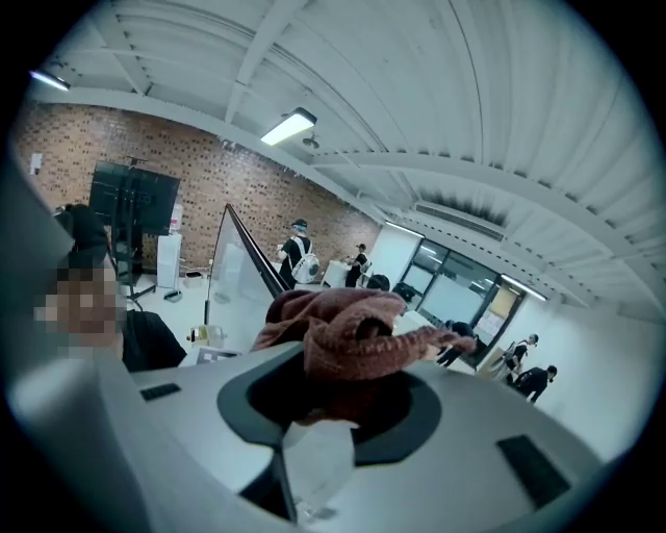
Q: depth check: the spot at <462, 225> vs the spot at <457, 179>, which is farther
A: the spot at <462, 225>
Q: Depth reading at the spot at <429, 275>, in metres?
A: 4.17m
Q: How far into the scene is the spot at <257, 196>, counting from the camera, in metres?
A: 2.41m
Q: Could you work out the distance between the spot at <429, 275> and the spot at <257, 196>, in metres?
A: 4.73m
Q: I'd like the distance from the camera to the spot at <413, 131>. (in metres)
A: 1.04m
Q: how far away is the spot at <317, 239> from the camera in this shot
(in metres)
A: 3.66m
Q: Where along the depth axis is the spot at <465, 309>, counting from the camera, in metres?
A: 3.34m
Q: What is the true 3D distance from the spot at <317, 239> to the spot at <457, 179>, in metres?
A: 2.94m
